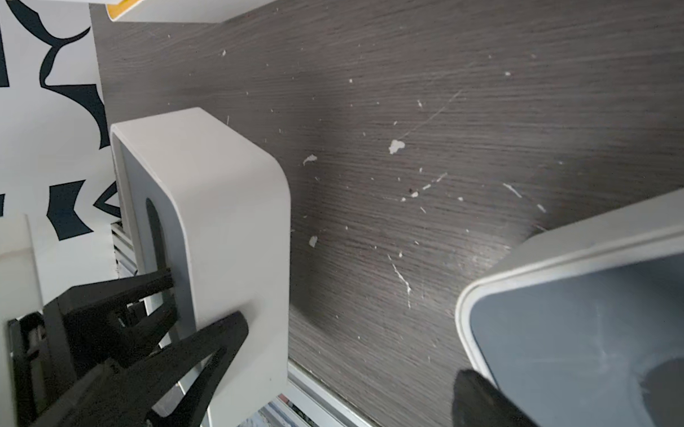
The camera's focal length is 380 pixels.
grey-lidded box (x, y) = (230,204)
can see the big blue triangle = False
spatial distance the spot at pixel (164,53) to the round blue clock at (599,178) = Can't see any round blue clock
